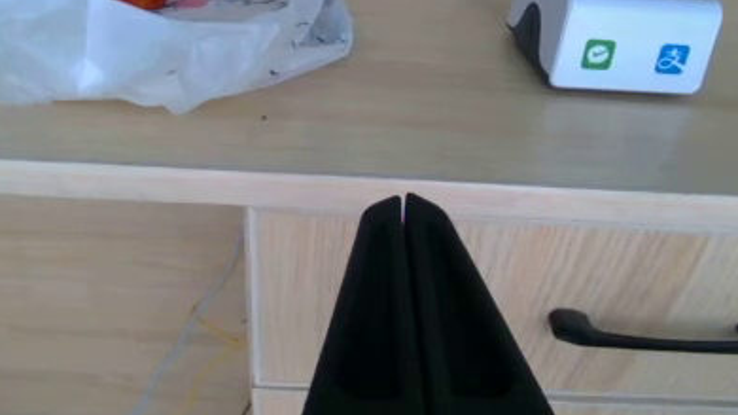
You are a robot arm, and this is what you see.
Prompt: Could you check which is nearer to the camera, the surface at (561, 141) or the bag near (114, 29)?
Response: the bag near (114, 29)

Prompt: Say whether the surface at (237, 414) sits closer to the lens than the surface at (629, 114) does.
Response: no

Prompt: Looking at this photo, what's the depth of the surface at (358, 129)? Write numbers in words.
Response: thirty-one centimetres

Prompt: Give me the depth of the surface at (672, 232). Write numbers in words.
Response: thirty-two centimetres

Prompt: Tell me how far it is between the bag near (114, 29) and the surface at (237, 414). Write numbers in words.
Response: ninety-seven centimetres

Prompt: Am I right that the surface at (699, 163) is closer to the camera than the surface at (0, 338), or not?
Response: yes

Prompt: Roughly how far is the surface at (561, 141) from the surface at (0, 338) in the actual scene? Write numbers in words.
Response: ninety-seven centimetres

